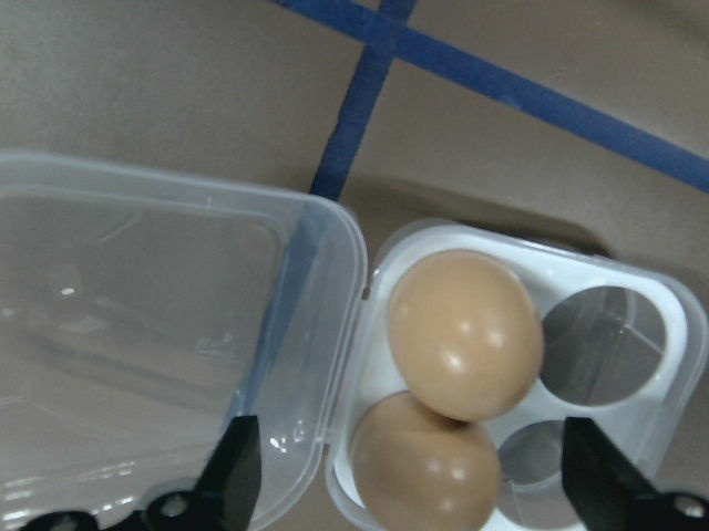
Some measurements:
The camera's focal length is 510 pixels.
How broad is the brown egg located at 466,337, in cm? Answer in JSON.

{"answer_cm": 3.9}

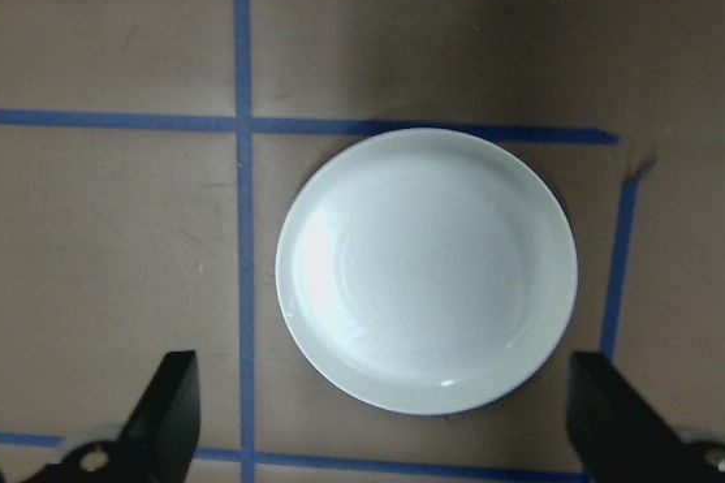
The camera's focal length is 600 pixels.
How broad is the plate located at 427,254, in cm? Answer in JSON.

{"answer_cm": 17.8}

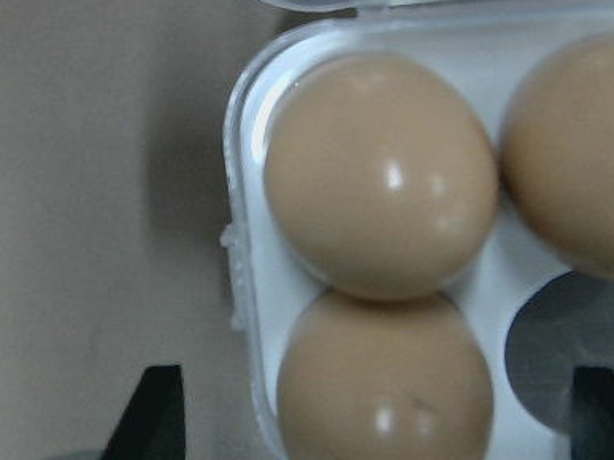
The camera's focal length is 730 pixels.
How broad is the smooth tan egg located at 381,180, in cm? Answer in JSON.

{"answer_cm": 4.3}

